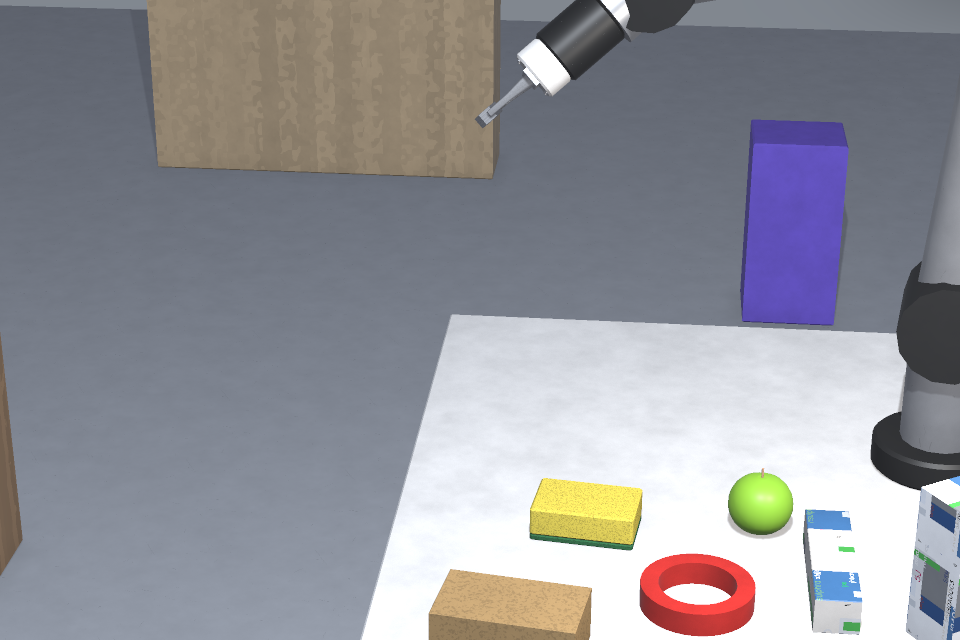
The sponge @ <586, 514> lies at roughly 1.95 m from the camera.
The estimated depth of point <955, 454> from the camera is 2.07 m.
The Euclidean distance from the box @ <832, 572> to the sponge @ <586, 514> measures 0.26 m.
